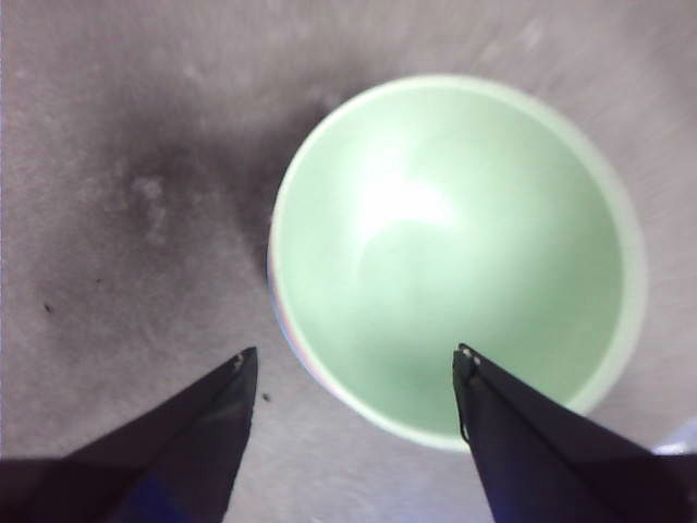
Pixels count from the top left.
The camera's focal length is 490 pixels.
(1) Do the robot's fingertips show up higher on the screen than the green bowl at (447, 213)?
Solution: No.
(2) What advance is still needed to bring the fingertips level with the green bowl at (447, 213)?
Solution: 0.169 metres.
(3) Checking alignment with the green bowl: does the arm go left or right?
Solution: Right.
